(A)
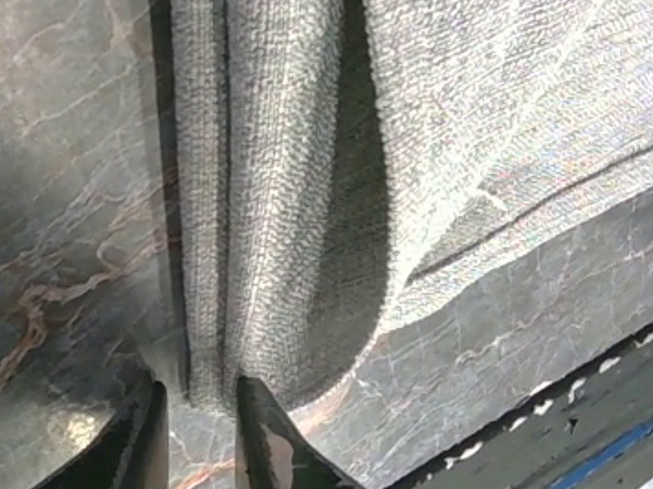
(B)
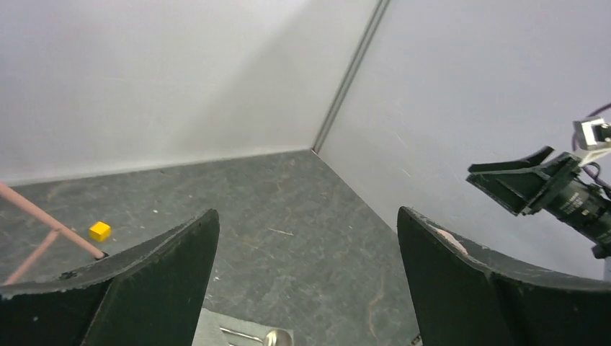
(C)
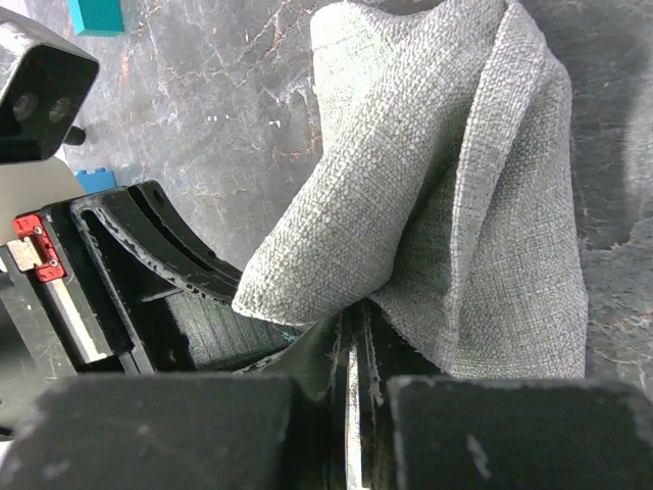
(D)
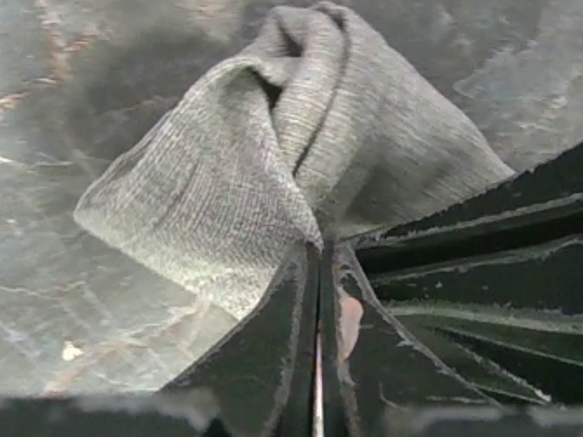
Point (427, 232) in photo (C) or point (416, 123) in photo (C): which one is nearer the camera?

point (416, 123) in photo (C)

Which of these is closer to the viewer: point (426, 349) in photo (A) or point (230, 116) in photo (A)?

point (230, 116) in photo (A)

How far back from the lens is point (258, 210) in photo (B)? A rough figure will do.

~86 cm

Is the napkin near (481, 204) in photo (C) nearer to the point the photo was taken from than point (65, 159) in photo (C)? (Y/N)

Y

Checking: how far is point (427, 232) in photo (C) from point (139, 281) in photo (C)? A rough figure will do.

~10 cm

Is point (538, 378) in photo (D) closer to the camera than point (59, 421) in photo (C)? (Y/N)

N

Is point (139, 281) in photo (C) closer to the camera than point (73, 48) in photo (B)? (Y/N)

Y

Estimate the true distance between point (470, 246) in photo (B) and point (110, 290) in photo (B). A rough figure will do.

~10 cm

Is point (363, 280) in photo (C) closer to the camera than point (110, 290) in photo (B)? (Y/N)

N

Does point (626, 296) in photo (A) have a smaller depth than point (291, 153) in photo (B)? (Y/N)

Y

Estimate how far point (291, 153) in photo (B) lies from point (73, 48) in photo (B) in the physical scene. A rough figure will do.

~70 cm

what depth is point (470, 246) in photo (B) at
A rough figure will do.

~10 cm

